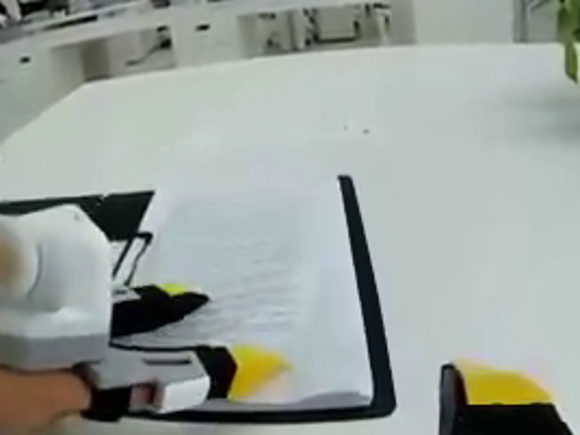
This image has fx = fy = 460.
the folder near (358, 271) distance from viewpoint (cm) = 39
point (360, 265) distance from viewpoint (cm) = 39
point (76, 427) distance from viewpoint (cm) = 26
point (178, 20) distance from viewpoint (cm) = 237
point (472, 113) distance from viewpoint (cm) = 67
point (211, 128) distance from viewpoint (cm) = 72
